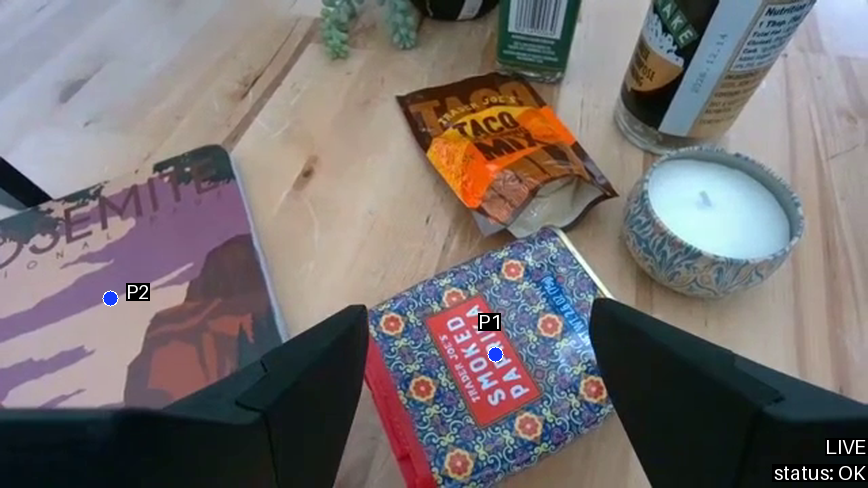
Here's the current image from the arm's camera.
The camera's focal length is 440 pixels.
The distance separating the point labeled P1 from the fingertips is 3 centimeters.
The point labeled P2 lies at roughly 19 centimeters from the camera.
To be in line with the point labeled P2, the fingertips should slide 15 centimeters to the left.
